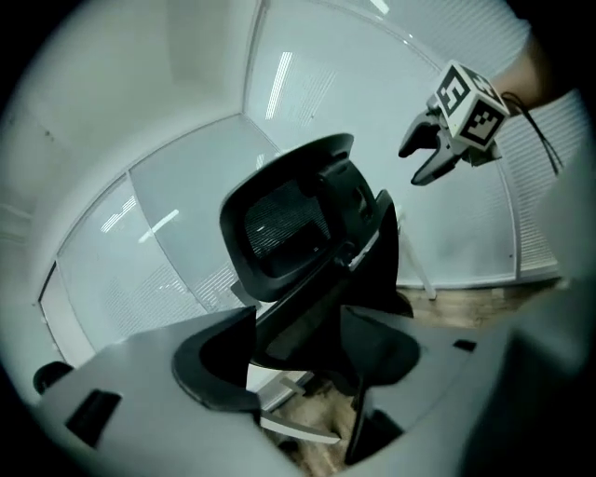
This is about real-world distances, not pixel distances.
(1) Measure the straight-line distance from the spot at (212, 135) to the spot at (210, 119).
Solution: 27.0 cm
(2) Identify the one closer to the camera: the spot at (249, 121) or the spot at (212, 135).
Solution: the spot at (212, 135)
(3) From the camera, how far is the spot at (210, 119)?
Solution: 106.4 cm
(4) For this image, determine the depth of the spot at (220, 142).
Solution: 106.0 cm
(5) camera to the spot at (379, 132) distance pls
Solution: 59.4 cm
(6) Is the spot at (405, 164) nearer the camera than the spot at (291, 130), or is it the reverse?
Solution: the spot at (405, 164)
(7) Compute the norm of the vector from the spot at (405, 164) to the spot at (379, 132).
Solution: 22.3 cm
